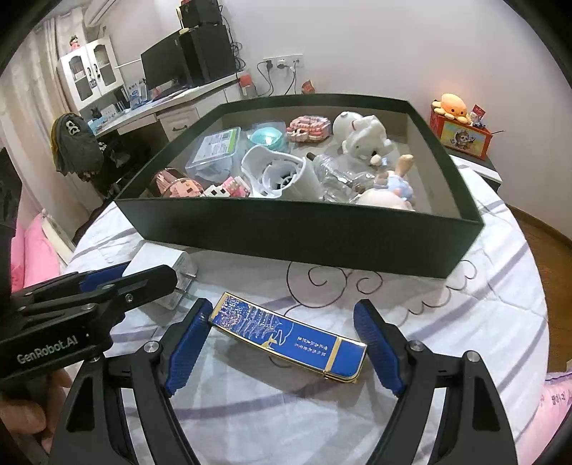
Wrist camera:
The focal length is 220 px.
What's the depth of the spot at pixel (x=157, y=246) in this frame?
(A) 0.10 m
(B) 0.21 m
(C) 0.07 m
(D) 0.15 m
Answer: (D)
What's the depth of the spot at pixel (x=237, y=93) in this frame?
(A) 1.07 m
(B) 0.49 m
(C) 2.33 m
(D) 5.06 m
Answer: (A)
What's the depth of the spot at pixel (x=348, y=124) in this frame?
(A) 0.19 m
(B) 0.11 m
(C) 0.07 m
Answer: (A)
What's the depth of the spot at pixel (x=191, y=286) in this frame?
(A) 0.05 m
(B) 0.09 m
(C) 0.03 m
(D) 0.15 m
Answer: (D)
